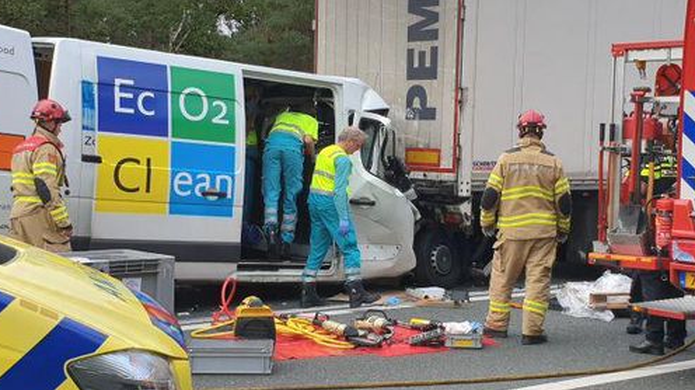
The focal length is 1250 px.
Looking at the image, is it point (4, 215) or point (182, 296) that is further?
point (182, 296)

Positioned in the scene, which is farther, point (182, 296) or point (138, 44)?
point (138, 44)

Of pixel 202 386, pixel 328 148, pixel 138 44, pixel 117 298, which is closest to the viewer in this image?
pixel 117 298

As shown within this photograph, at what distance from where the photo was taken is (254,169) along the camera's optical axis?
12343 mm

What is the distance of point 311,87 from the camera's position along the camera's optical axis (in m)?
12.3

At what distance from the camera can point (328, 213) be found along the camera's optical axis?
1145cm

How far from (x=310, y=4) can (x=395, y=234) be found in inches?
1165

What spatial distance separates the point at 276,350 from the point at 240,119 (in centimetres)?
263

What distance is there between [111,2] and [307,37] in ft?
21.9

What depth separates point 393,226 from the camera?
40.6ft

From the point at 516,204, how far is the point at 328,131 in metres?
3.36

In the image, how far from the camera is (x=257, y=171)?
487 inches

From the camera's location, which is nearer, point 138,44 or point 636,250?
point 636,250

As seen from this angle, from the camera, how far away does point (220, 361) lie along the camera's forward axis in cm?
800

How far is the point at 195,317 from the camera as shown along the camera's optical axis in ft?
34.7

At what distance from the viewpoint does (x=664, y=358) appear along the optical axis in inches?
350

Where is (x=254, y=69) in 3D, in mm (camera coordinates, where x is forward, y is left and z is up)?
(11468, 848, 1143)

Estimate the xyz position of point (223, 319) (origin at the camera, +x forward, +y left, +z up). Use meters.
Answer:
(9.85, 0.97, -0.97)

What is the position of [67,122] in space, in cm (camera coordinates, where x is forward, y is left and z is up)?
(971, 215, 55)

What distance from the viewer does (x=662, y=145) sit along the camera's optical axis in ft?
30.6

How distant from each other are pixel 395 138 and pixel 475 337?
4280 millimetres

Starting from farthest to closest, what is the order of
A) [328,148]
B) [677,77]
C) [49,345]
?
[328,148] > [677,77] > [49,345]

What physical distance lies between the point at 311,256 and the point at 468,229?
2.34 meters
